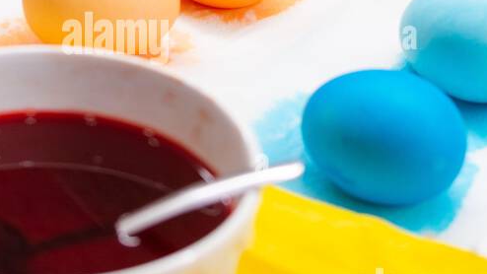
Between the blue egg located at column 384, row 137 and the metal spoon located at column 200, row 198, the one closer to the camera is the metal spoon.
The offset in depth of the spot at column 464, row 27 relative to the spot at column 118, row 155 is 7.7 inches.
distance from the bowl of red dye located at column 39, row 209 to the blue egg located at column 384, row 137 is roughly 7.3 inches
Along the camera's viewing axis, the bowl of red dye located at column 39, row 209 is 24.1 inches out.
